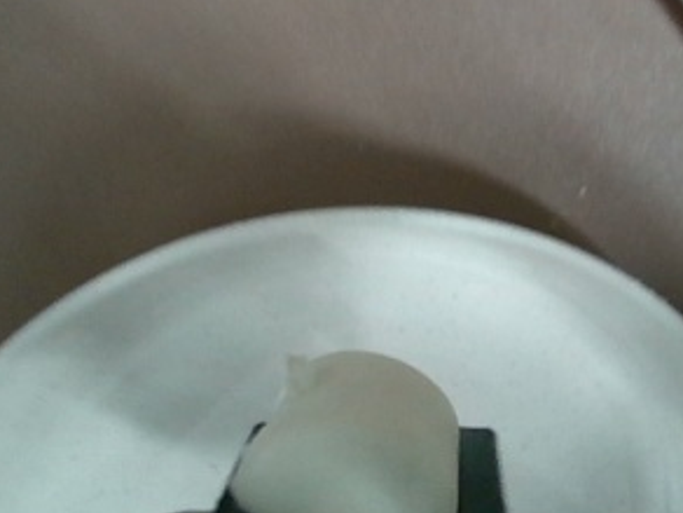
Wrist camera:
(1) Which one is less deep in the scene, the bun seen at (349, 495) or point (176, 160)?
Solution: the bun seen at (349, 495)
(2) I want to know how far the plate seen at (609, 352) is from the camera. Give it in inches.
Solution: 7.8 inches
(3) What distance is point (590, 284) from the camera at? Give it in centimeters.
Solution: 18.6 centimeters
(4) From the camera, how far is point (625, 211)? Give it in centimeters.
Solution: 19.4 centimeters
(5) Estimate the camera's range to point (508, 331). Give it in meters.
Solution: 0.196 meters
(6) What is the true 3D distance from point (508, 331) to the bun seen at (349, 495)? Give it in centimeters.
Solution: 7.8 centimeters
